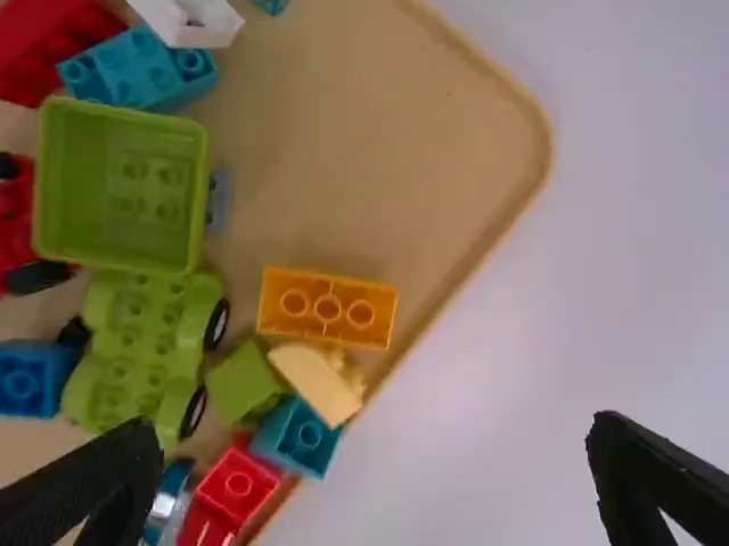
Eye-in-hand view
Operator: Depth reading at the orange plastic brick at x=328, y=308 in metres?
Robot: 0.218 m
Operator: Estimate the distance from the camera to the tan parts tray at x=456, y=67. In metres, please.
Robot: 0.222 m
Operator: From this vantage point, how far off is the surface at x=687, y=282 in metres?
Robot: 0.247 m
